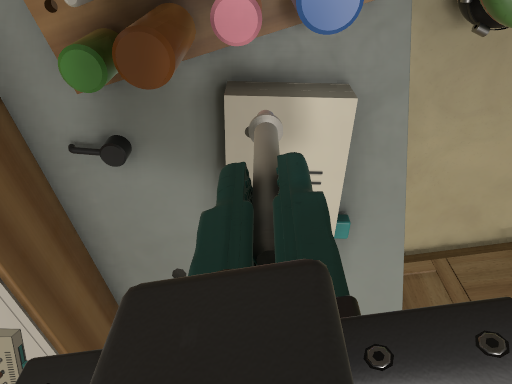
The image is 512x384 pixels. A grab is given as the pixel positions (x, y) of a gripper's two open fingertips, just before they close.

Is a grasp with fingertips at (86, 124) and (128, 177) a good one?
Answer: Yes

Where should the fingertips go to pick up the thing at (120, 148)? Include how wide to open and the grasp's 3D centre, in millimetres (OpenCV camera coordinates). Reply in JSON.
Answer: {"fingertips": [[98, 160], [104, 124]], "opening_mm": 46, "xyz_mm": [-165, -52, 415]}

